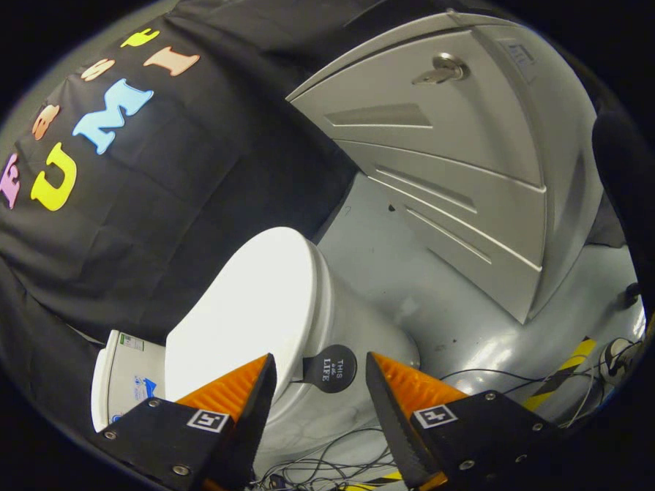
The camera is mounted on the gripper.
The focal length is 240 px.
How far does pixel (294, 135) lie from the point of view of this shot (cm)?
approximately 102.1 centimetres
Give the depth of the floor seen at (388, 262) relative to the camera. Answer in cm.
approximately 68.1 centimetres
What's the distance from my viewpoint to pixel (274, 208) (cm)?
approximately 107.7 centimetres
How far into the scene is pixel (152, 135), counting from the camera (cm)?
approximately 71.1 centimetres
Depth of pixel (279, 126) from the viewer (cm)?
approximately 97.4 centimetres
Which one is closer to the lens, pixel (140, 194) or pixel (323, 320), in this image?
pixel (323, 320)
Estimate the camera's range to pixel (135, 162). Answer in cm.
approximately 71.3 centimetres
